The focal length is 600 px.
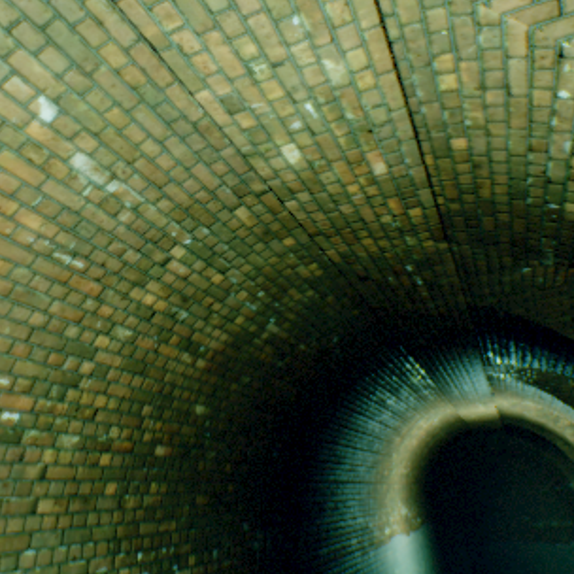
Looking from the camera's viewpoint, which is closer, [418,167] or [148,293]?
[418,167]

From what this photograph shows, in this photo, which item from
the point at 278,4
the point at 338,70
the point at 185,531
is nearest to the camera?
the point at 278,4

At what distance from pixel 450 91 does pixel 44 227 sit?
2.05 m

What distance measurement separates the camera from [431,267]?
5151mm

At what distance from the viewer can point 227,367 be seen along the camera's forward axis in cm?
545

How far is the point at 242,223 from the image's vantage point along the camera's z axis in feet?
12.8

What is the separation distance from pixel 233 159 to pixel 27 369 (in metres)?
1.63

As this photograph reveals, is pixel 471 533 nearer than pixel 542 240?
No

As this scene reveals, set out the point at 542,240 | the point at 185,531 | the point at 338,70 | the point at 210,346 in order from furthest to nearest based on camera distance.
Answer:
the point at 185,531 > the point at 210,346 > the point at 542,240 > the point at 338,70

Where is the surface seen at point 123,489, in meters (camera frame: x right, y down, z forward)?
(-1.21, 1.45, 4.50)

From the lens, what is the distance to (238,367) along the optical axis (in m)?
5.64

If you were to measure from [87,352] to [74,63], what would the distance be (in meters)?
2.00

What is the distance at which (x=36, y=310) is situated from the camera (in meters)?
3.12

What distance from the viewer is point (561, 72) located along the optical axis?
266 cm

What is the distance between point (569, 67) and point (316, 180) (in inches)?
51.2

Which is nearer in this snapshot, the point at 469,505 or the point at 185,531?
the point at 185,531

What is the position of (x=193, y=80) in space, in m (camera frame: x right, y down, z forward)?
(-0.39, -0.86, 2.38)

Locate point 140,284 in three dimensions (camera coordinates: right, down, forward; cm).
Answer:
(-93, -2, 372)

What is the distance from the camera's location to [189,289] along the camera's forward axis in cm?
418

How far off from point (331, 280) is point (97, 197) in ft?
9.31

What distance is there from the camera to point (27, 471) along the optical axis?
3.48m

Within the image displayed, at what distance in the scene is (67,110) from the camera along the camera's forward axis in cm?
237

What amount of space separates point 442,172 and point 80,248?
7.15 ft
